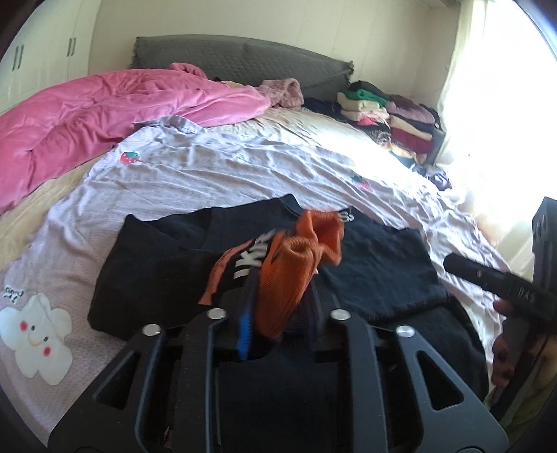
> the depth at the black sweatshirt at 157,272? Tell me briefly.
The range from the camera to the black sweatshirt at 157,272 is 18.9 cm.
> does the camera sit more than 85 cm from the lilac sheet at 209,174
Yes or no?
no
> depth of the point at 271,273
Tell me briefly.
From where the picture was taken, the point at 271,273 is about 10.4 cm away.
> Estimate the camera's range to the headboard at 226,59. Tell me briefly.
Along the camera's viewing axis, the headboard at 226,59 is 147.5 cm out.
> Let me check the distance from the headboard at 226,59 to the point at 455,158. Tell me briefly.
The headboard at 226,59 and the point at 455,158 are 220.7 cm apart.
